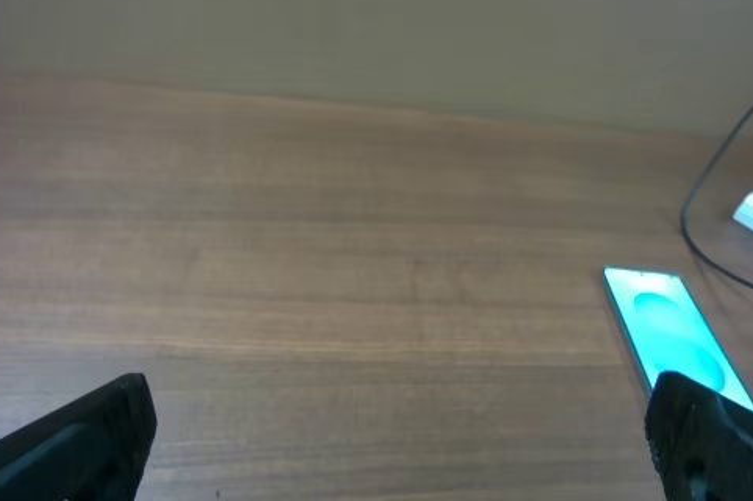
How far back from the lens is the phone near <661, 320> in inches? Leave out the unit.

15.1

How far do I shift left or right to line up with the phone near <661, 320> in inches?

7.7 to the right

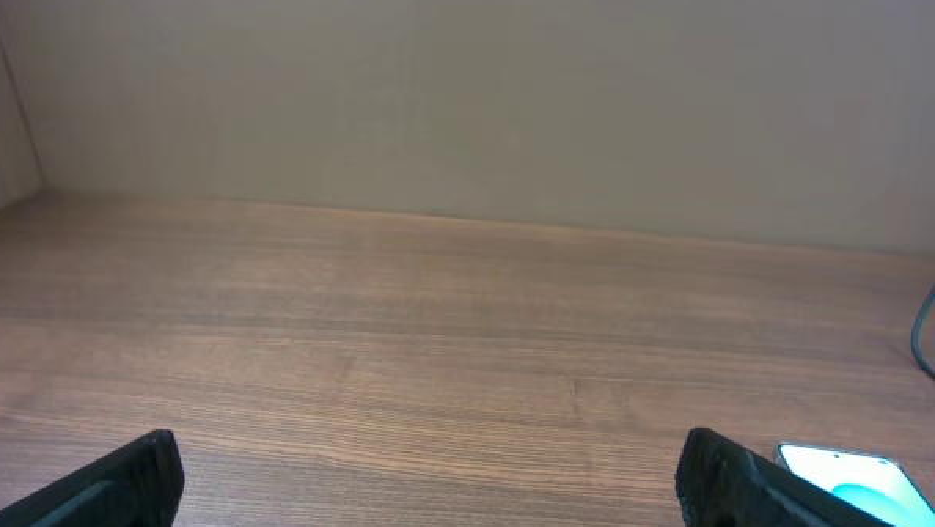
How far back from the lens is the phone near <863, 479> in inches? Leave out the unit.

11.9

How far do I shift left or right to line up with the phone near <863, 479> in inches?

10.2 to the right

